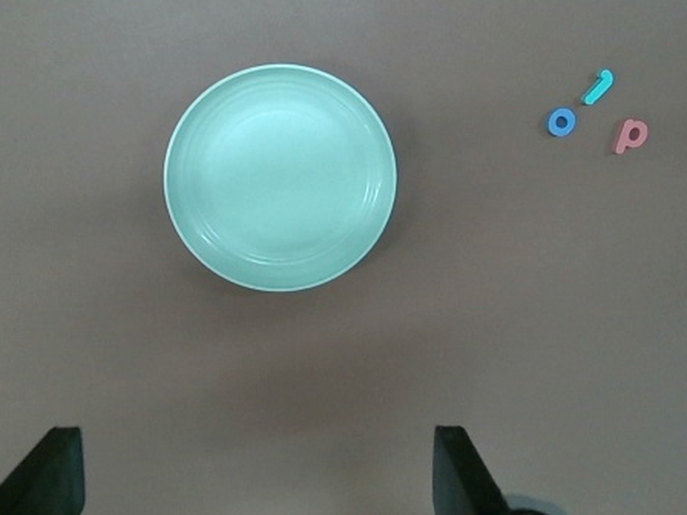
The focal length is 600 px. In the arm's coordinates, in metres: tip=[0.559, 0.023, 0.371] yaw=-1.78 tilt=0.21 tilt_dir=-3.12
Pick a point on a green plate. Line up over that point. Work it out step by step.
Green plate: pixel (281, 177)
Going straight down, the gripper lands at: (264, 162)
Error right in the image ~ 0.014 m
Error up in the image ~ -0.013 m
Image right, in the arm's axes = (cos(yaw), sin(yaw)) = (cos(-1.78), sin(-1.78)) = (-0.208, -0.978)
Image up, in the arm's axes = (-sin(yaw), cos(yaw)) = (0.978, -0.208)
Move = error right * image right + error up * image up = 0.014 * (-0.208, -0.978) + (-0.013) * (0.978, -0.208) = (-0.016, -0.011) m
New position = tip + move = (0.559, 0.023) + (-0.016, -0.011) = (0.543, 0.012) m
Distance to move = sqrt((-0.016)**2 + (-0.011)**2) = 0.019 m
Lined up before moving (within 0.02 m)? 0.019 < 0.02, so yes
